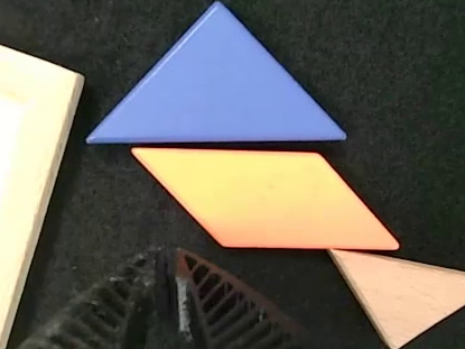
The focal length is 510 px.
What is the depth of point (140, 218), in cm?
14.2
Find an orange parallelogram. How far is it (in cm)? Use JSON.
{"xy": [263, 198], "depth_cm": 13.4}
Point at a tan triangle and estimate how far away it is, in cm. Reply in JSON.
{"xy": [409, 293], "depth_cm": 14.2}
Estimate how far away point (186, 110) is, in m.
0.13
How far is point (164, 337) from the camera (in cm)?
14.8
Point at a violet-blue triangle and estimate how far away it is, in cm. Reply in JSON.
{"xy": [219, 88], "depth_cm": 13.0}
